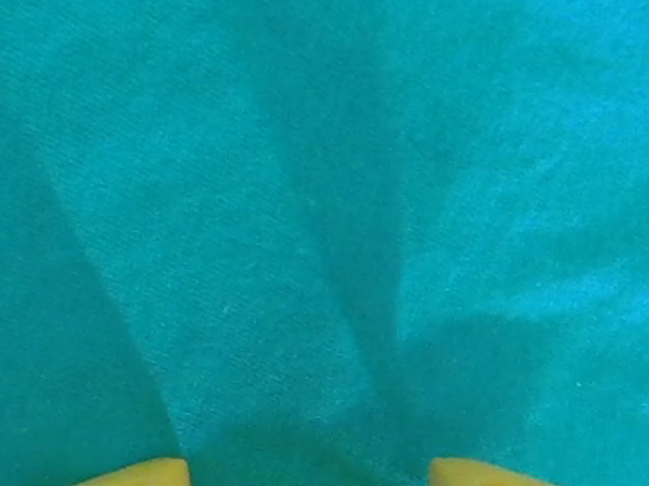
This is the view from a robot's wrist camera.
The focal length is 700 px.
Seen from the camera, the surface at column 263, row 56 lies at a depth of 79 millimetres.
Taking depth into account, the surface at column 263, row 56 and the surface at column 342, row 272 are 28 millimetres apart.
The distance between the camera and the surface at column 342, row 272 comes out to 88 millimetres.
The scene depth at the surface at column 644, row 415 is 102 millimetres.
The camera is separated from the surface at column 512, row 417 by 98 millimetres.
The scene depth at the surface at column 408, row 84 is 84 millimetres.
